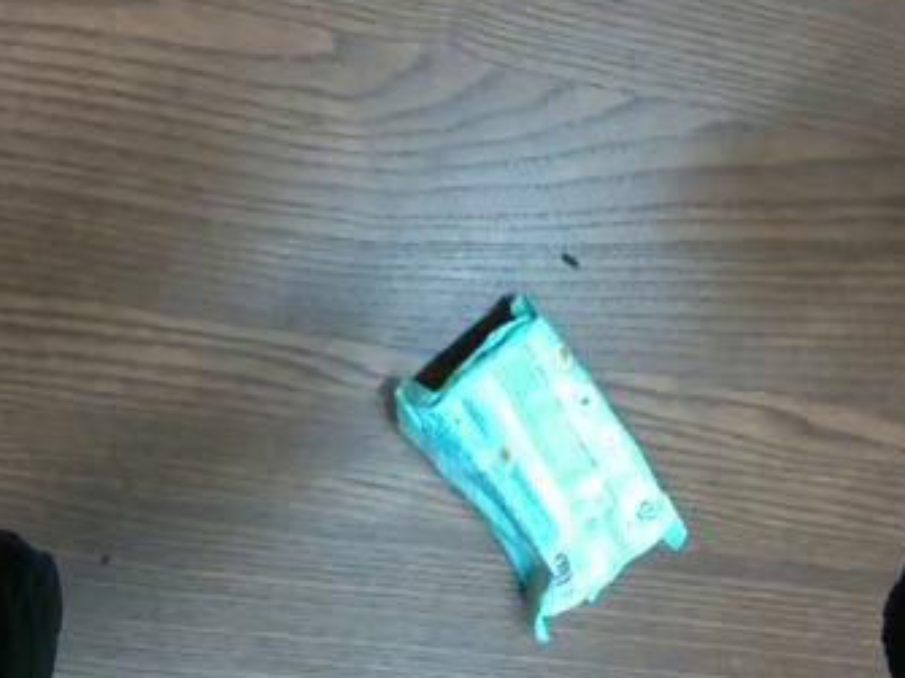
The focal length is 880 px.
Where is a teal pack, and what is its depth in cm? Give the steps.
Position in the image: (520, 433)
Endpoints: (465, 355), (612, 579)
Size in the image = √((612 − 465)² + (579 − 355)²) = 268 px
Actual size ≈ 11.0 cm
Depth = focal length × actual size ÷ size in the image = 880 × 11.0 ÷ 268 = 36.1 cm
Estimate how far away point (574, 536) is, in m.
0.346
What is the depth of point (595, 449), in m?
0.348
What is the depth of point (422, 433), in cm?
33.8
